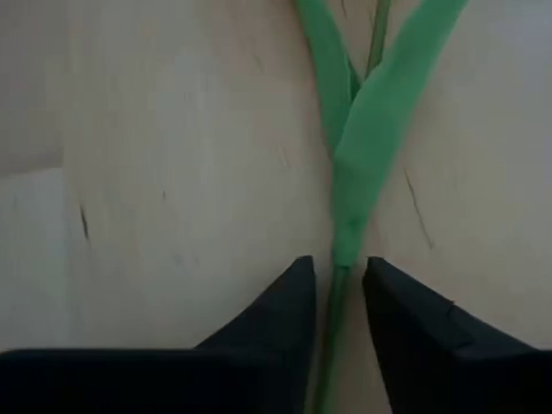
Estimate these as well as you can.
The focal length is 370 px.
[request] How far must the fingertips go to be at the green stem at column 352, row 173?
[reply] 0.029 meters
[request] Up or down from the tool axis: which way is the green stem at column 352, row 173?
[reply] up
